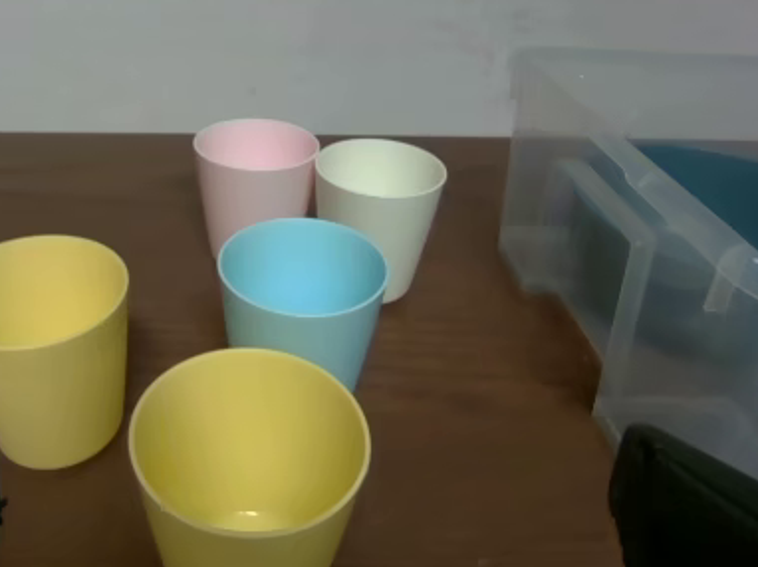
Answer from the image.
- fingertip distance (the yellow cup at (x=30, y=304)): 0.231 m.
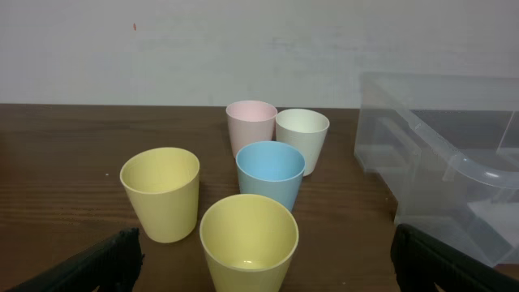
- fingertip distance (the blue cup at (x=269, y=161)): 0.227 m.
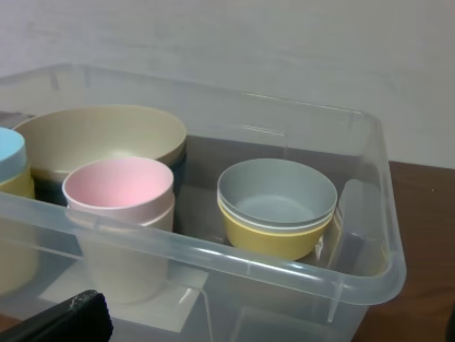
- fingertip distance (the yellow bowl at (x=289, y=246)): 0.216 m.
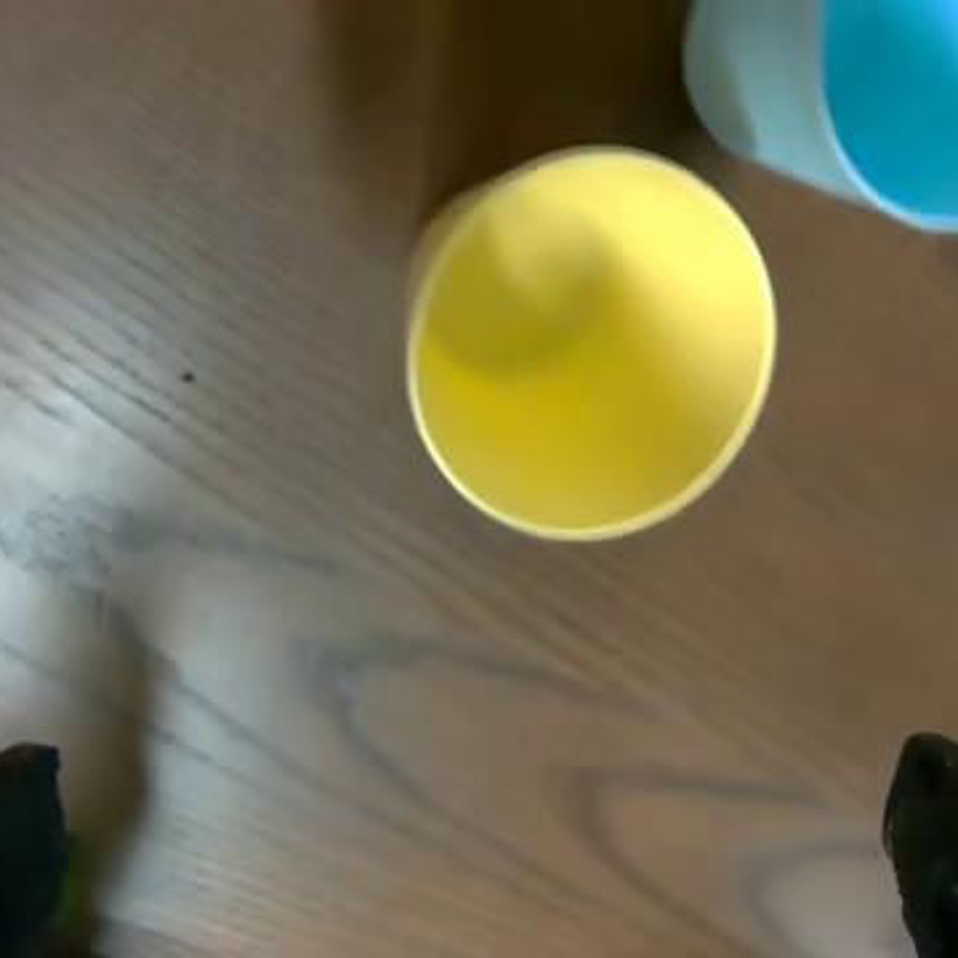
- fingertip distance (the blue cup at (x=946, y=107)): 0.199 m.
